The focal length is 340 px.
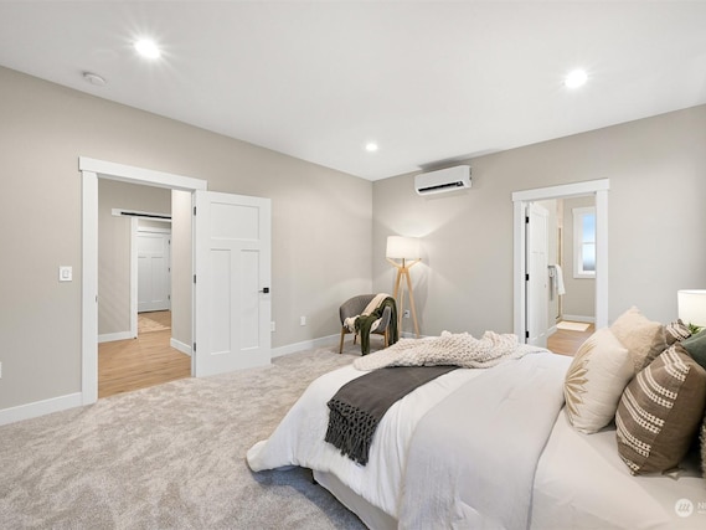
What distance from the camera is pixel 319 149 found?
4183 mm

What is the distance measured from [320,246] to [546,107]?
3.11 metres

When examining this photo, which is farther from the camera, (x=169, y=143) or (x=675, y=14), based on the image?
(x=169, y=143)

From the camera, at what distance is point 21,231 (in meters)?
2.69

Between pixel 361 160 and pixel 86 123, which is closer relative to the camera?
pixel 86 123

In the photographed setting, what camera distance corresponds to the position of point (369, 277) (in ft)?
18.2

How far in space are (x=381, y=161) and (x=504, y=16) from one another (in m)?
2.74

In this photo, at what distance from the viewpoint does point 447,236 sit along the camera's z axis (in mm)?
4626

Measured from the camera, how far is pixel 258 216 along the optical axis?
4.00m

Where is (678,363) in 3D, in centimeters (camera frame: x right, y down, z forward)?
(97, 29, 96)

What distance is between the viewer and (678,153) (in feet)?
9.66

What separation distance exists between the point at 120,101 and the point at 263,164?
1478mm

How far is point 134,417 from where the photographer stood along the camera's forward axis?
2.68 m

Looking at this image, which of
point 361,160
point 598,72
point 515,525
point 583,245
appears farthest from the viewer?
point 583,245

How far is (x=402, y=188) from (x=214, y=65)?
3.20 meters

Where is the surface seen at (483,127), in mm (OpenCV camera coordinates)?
(1342, -1412, 3408)

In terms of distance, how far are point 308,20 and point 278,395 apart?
2823 millimetres

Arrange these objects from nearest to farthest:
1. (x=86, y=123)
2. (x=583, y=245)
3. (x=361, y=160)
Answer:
(x=86, y=123)
(x=361, y=160)
(x=583, y=245)

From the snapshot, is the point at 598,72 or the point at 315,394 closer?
the point at 315,394

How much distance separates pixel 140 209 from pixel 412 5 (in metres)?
5.21

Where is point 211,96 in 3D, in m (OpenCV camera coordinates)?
(-1.20, -1.44, 2.96)

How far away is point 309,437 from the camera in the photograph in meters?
1.70

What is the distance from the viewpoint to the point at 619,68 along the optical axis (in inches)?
92.8
